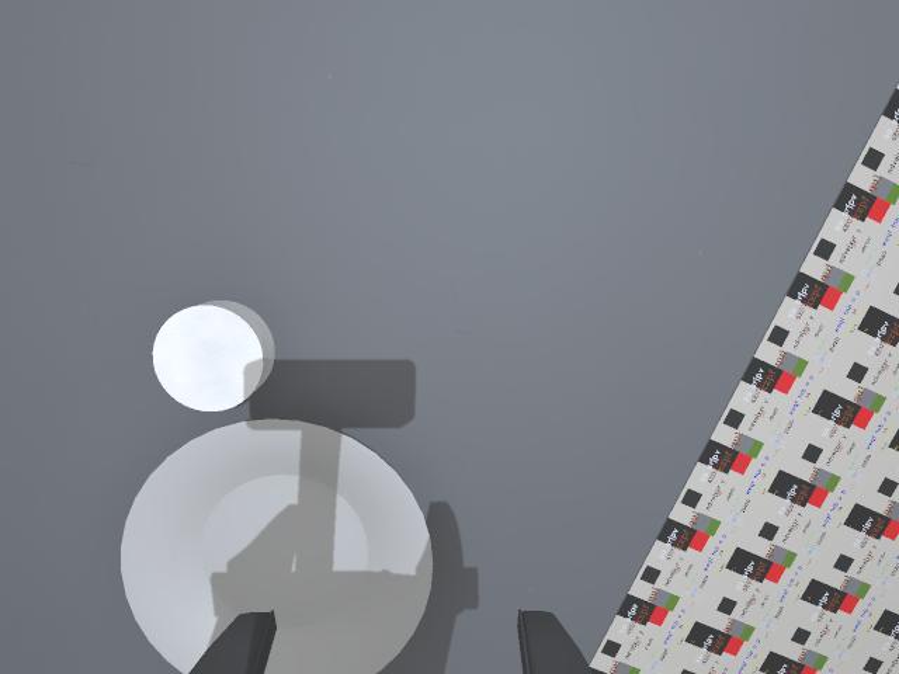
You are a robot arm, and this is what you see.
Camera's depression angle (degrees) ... 80
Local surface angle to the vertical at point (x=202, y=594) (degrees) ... 63
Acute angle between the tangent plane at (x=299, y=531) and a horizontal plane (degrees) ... 0
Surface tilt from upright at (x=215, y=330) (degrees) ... 90
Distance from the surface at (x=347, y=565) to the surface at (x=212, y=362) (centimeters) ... 12.7
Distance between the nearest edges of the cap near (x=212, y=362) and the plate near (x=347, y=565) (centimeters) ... 0.9
